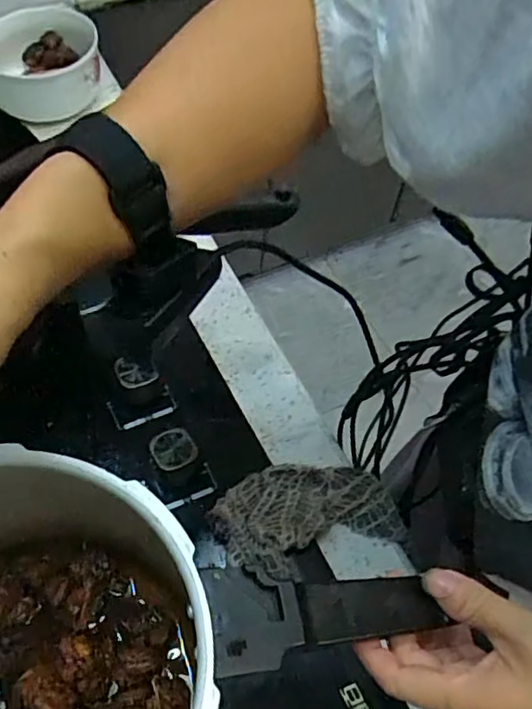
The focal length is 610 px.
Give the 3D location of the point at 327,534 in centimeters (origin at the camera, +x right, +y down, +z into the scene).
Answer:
(5.1, 16.0, 51.7)

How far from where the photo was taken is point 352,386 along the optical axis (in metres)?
1.641

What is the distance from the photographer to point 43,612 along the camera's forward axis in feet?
1.220

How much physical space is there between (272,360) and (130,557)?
286mm

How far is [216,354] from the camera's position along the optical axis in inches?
24.71

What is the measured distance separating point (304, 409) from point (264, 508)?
0.396ft

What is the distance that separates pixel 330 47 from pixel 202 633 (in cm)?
27.0

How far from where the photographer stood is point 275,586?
11.26 inches

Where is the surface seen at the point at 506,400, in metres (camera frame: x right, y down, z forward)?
(0.147, 0.036, 0.409)

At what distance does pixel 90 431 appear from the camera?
54.9 centimetres

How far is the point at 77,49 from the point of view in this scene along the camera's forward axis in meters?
0.849

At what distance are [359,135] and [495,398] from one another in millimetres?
183

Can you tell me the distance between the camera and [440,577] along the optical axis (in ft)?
1.002

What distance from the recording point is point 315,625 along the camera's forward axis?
0.284m

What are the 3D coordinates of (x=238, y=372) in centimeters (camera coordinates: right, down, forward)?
(-3.2, 2.5, 61.6)

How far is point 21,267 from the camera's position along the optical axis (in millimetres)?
245
